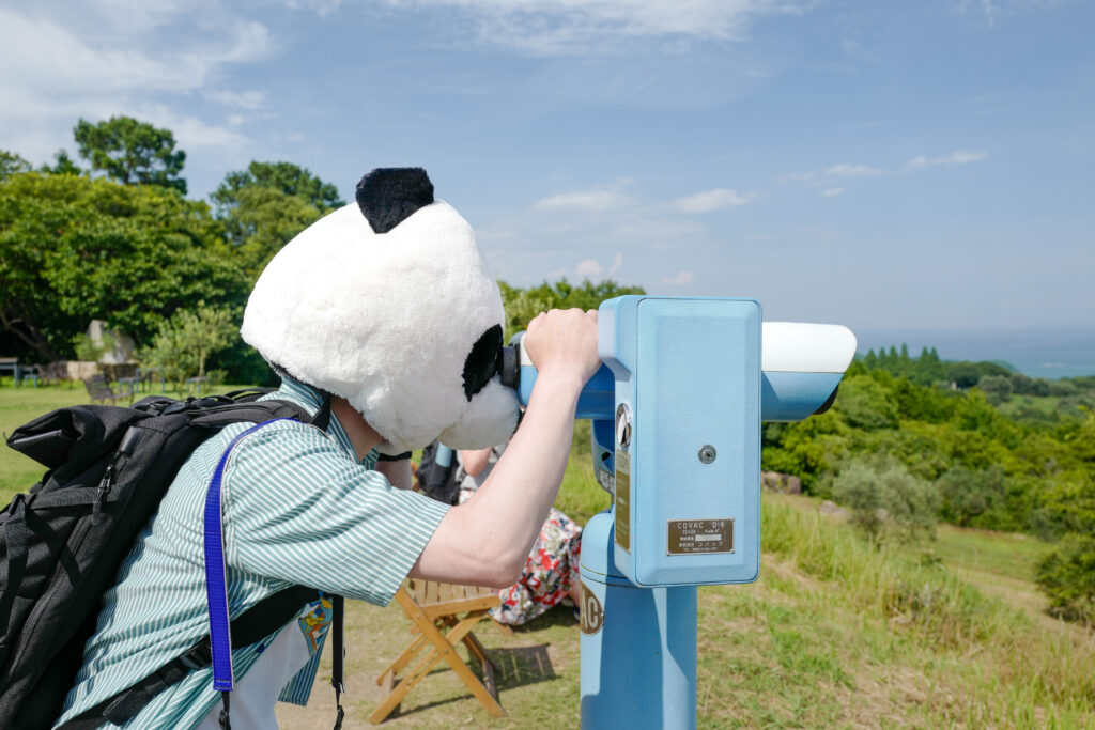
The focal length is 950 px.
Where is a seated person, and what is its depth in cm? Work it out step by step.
Pixel: (543, 557)
Opposite edges: (482, 450), (556, 603)
Apparent size = √((556 - 482)² + (603 - 450)²) = 170 px
Physical size ≈ 64.5 cm
Distance from the camera = focal length · physical size / apparent size = 950 · 64.5 / 170 = 360.4 cm
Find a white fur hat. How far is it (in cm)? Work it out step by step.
Pixel: (391, 316)
Opposite edges: (317, 222), (492, 444)
Apparent size = √((492 - 317)² + (444 - 222)²) = 283 px
Physical size ≈ 37.9 cm
Distance from the camera = focal length · physical size / apparent size = 950 · 37.9 / 283 = 127.2 cm
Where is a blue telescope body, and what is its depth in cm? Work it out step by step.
Pixel: (695, 426)
Opposite edges: (646, 585), (735, 299)
Apparent size = √((735 - 646)² + (585 - 299)²) = 300 px
Physical size ≈ 41.6 cm
Distance from the camera = focal length · physical size / apparent size = 950 · 41.6 / 300 = 131.7 cm
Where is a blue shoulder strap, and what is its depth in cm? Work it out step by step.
Pixel: (218, 572)
Opposite edges: (216, 687), (240, 434)
Apparent size = √((240 - 216)² + (687 - 434)²) = 254 px
Physical size ≈ 29.9 cm
Distance from the camera = focal length · physical size / apparent size = 950 · 29.9 / 254 = 111.8 cm
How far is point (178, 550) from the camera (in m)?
1.141
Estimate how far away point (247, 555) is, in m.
1.103
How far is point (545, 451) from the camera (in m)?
1.167
